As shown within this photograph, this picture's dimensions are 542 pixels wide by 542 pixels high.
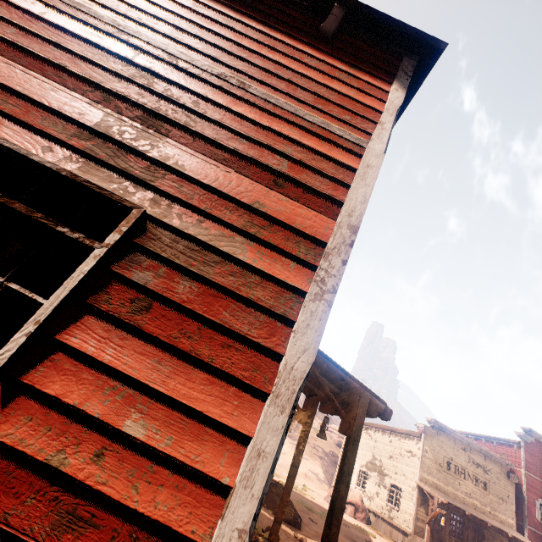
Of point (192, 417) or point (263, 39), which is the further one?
point (263, 39)

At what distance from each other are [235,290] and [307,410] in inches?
218

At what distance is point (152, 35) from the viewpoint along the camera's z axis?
103 inches

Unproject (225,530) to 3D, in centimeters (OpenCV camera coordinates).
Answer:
(-19, 111, 115)

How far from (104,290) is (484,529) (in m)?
32.8

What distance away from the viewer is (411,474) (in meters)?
21.1

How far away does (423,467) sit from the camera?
2091 centimetres

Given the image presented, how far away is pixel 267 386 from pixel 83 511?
0.90m

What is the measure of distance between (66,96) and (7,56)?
651 mm

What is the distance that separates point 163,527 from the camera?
1138mm

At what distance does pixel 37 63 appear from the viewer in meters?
2.17

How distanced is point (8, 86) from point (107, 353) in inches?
85.3

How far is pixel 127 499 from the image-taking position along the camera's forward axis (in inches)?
45.2

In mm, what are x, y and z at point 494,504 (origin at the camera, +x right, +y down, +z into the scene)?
(18090, 18914, 21969)

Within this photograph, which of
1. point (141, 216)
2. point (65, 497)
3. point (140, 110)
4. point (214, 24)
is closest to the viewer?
point (65, 497)

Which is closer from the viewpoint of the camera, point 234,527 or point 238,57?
point 234,527

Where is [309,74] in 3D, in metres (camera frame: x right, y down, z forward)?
(0.40, -2.06, 2.85)

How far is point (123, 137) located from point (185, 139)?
44 centimetres

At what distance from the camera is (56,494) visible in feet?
3.68

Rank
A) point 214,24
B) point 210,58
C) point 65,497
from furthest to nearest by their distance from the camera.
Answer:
point 214,24 > point 210,58 > point 65,497

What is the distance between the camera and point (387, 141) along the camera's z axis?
102 inches

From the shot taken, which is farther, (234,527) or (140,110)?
(140,110)

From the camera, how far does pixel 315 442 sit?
4272 centimetres
